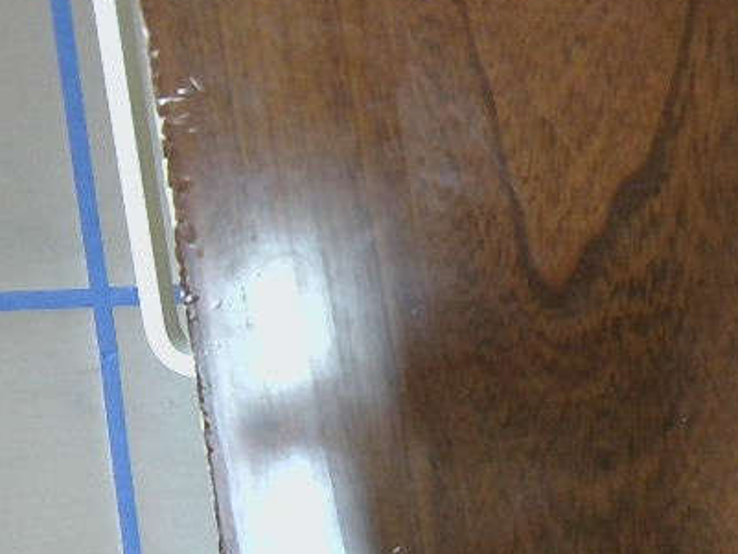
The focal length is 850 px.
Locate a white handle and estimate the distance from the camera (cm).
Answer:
(129, 122), 28.9 cm

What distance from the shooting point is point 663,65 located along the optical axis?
0.211 meters

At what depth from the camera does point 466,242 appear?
0.223 metres

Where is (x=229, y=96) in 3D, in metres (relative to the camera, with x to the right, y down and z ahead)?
(-0.035, -0.046, 0.226)

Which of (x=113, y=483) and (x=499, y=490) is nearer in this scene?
(x=499, y=490)

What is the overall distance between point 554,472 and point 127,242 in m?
0.299

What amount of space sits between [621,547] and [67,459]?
34.5cm

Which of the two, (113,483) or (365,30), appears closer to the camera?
(365,30)

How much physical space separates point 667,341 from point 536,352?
0.035 m

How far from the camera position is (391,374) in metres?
0.230

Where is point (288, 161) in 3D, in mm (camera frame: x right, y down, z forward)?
(-21, -30, 226)

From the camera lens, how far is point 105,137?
1.490 feet

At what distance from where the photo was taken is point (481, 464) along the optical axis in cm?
23.0

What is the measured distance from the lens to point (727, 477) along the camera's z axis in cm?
22.1

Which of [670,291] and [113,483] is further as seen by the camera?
[113,483]

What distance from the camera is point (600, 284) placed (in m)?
0.220

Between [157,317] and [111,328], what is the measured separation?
18.3cm

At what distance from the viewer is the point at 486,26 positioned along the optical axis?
0.216m
